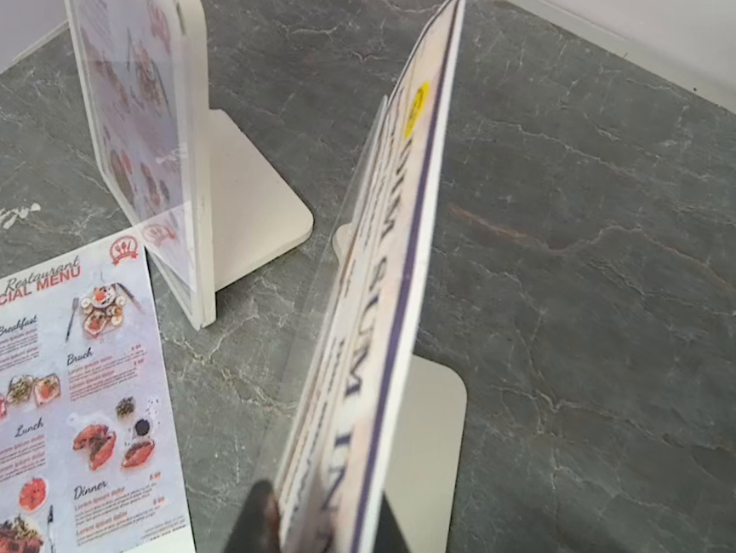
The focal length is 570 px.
1. Where along the depth axis is point <99, 182>, counting from the camera in centimetres?
43.0 cm
2. In this picture, how far from the camera is point <241, 152> in centimetres?
43.3 cm
3. Which is closest to the camera between point <26, 319> and point <154, 521>?
point <154, 521>
4. Tell me the distance from the viewpoint to point <65, 435>. Answer in centimetres.
34.8 cm
